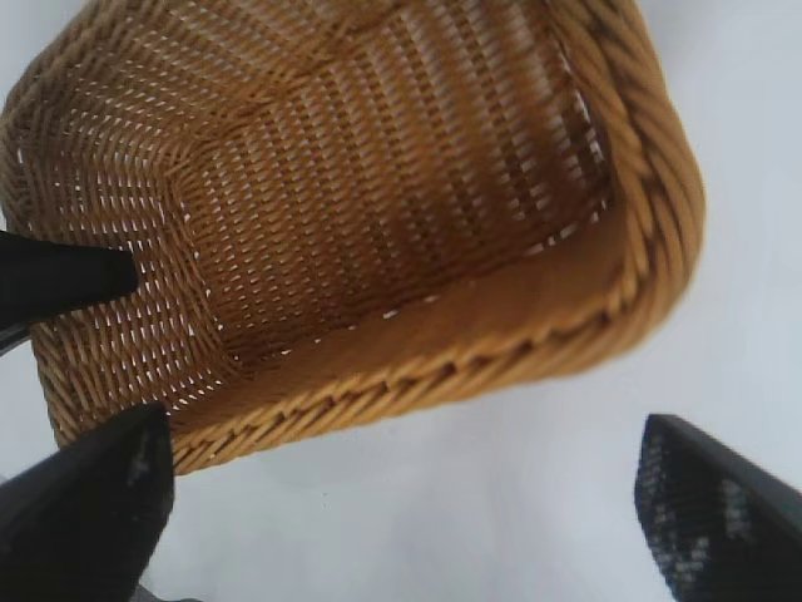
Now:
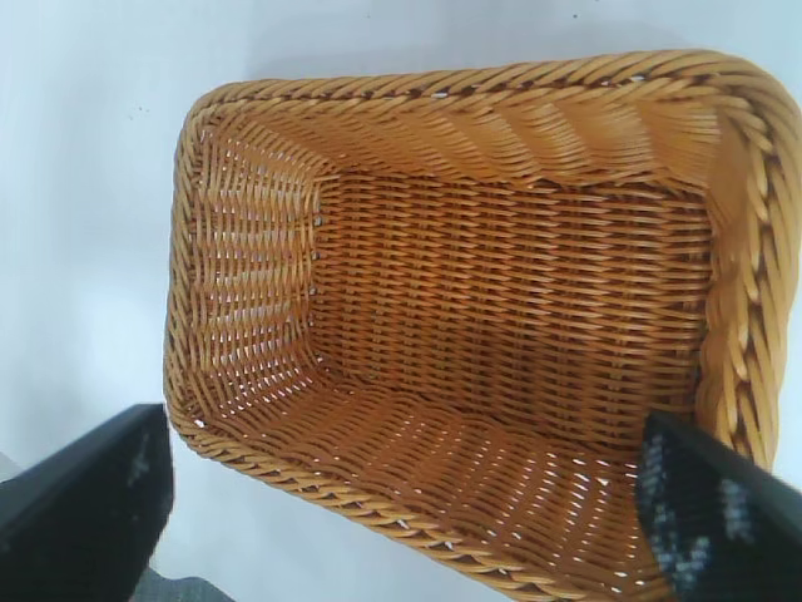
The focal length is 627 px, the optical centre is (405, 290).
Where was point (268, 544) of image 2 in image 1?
[265, 558]
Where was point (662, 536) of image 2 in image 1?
on the gripper
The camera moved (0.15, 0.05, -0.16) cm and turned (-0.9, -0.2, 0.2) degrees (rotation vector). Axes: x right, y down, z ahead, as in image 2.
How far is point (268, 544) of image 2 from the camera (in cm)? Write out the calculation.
Match in image 1: (265, 558)
Lens distortion: small
Corrected for the turn = (265, 558) rotated by (0.9, 0.2, -0.2) degrees = (269, 547)
Shift in y = 547 − 544 = 3 px, too small to triangulate
Depth by eye ≈ 42.8 cm
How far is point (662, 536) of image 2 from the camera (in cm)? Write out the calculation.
Match in image 1: it moves with the camera, so can't triangulate
Depth by eye ≈ 11.0 cm
